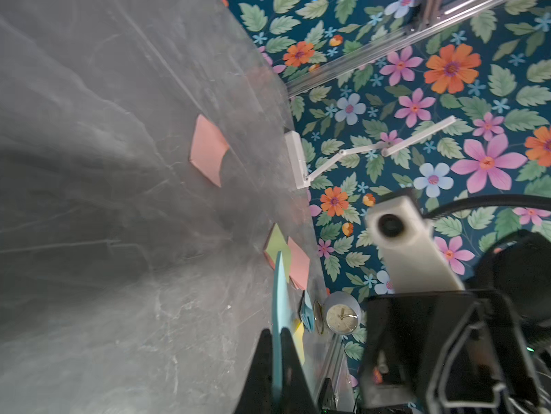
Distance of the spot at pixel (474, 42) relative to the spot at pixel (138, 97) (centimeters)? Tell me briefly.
Best guess: 78.7 cm.

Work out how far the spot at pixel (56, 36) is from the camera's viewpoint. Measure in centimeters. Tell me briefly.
16.8 cm from the camera.

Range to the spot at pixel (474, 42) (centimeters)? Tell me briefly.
Somewhere near 57.9 cm.

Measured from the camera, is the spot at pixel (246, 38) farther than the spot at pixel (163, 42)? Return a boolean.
True

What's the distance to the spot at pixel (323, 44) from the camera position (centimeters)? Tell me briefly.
About 63.1 cm from the camera.

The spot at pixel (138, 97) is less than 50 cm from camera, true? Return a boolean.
True

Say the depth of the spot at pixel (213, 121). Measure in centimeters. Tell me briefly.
Approximately 32.4 cm.

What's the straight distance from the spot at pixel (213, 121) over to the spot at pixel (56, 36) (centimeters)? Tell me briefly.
Estimated: 17.1 cm.

